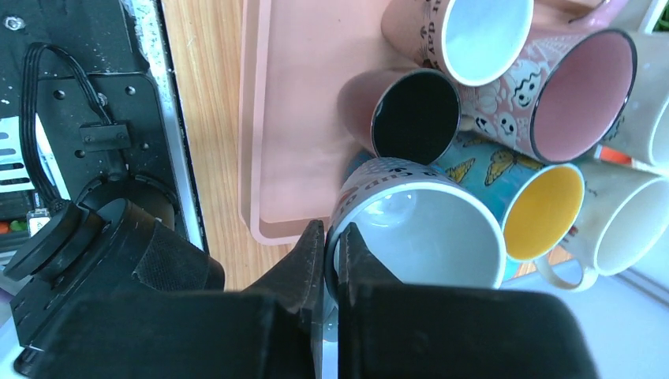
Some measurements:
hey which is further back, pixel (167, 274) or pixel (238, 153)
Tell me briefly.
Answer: Pixel (238, 153) is the farther one.
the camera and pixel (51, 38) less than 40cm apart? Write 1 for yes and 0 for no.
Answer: 1
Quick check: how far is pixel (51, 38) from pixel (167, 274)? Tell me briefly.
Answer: I'd say 16.5cm.
